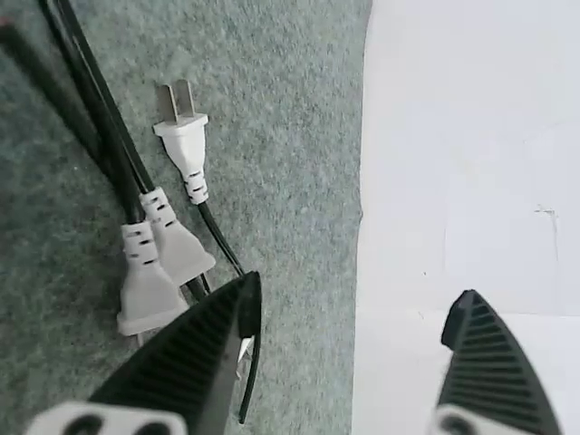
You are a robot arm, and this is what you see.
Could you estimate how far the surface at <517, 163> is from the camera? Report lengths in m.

Somewhere near 0.42 m.

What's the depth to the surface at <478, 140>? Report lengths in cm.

Depth: 44 cm.

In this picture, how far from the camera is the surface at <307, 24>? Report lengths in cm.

Somewhere near 35 cm.

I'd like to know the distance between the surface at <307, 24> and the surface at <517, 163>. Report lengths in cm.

Estimated: 26 cm.

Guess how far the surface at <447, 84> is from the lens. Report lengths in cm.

I'd say 47 cm.

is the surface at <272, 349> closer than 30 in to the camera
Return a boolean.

True

